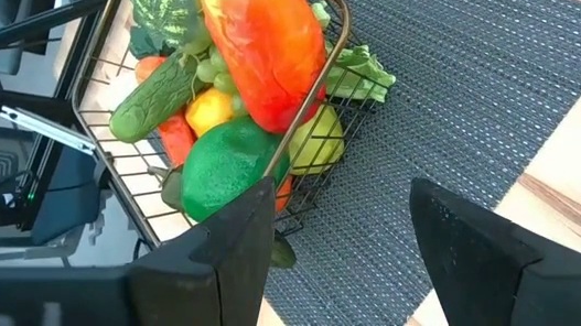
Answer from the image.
forward TCP travel left to the mango-like fruit seen at <262, 30> (cm): 9.6
the mango-like fruit seen at <262, 30> L-R distance from jaws (cm; positive means right): -3.6
forward gap from the jaw tips along the gripper's pointing direction to the basket seen at <344, 22> (cm): 10.6
